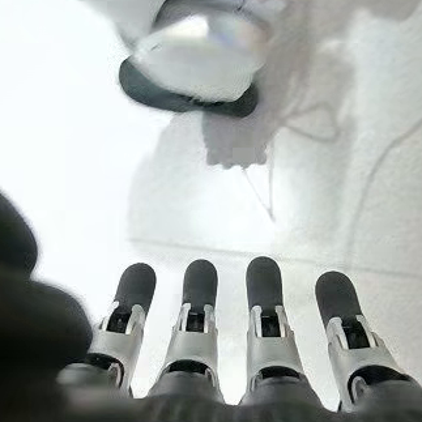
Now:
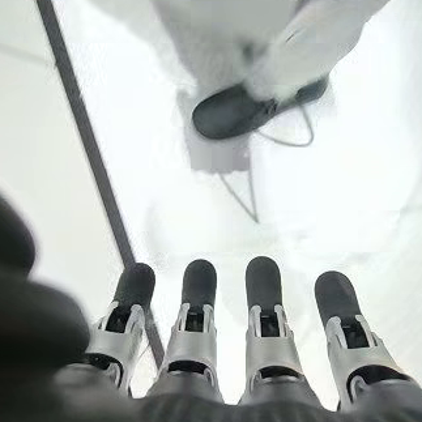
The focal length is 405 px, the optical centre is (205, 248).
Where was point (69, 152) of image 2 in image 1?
out of view
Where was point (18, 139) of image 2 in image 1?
out of view
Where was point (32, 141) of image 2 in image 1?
out of view
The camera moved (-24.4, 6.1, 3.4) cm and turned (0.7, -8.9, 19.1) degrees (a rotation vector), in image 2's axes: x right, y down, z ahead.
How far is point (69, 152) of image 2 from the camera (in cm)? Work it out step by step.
Same point in image 1: out of view, so can't triangulate
Depth by eye ~ 49.6 cm
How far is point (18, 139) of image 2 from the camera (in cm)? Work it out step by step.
Same point in image 1: out of view, so can't triangulate
Depth by eye ~ 40.9 cm
